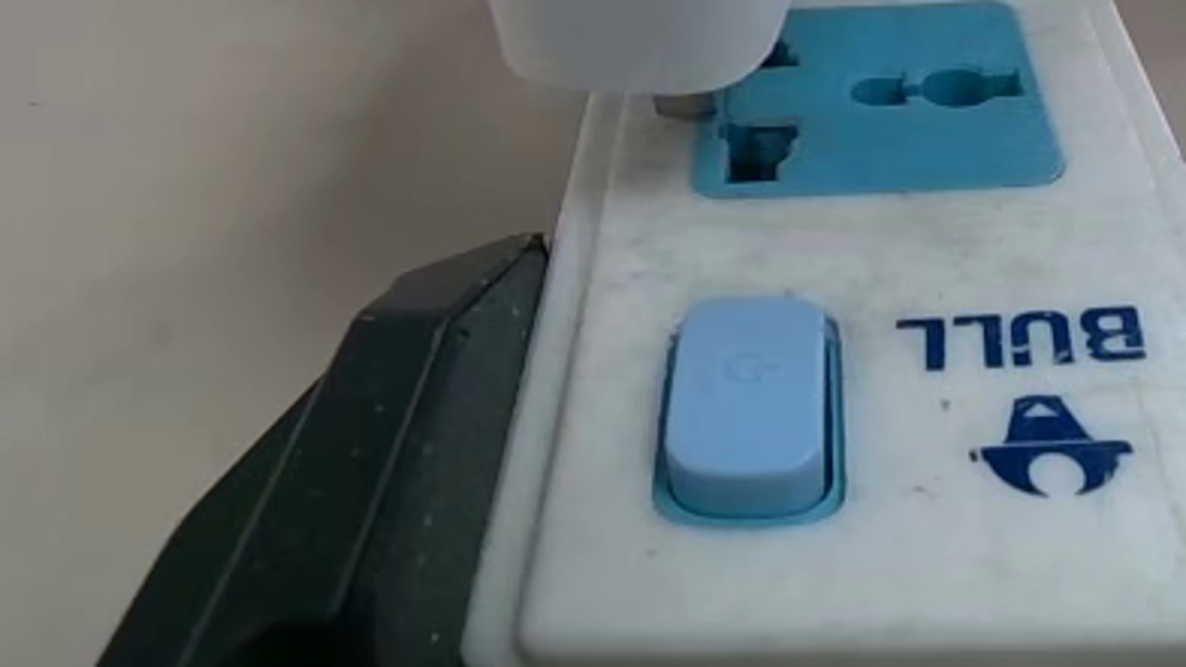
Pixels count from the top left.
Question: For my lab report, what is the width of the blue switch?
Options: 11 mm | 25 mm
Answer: 11 mm

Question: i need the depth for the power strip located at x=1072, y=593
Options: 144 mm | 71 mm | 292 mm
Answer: 71 mm

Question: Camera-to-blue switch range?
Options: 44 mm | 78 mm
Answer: 78 mm

